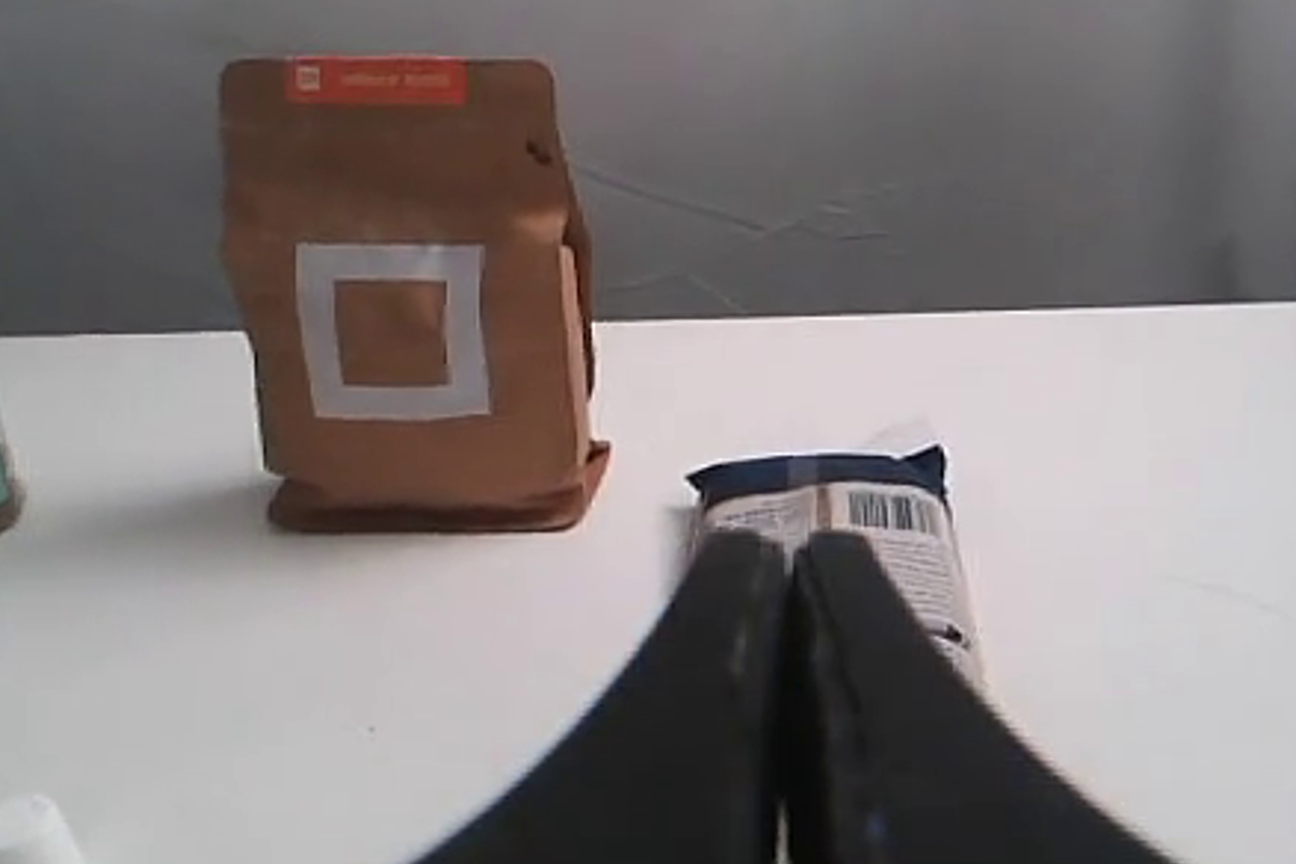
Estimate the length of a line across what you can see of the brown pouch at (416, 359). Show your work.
Physical size ≈ 18.6 cm
Endpoints: (390, 57), (431, 528)
Size in the image = √((431 − 390)² + (528 − 57)²) = 473 px
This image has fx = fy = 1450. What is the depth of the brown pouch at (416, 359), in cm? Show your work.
Depth = focal length × physical size / size in the image = 1450 × 18.6 / 473 = 57.0 cm
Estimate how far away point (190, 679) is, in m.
0.50
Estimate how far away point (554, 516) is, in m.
0.57
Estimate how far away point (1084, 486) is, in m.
0.58
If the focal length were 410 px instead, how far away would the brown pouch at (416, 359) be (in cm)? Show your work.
Depth = focal length × physical size / size in the image = 410 × 18.6 / 473 = 16.1 cm
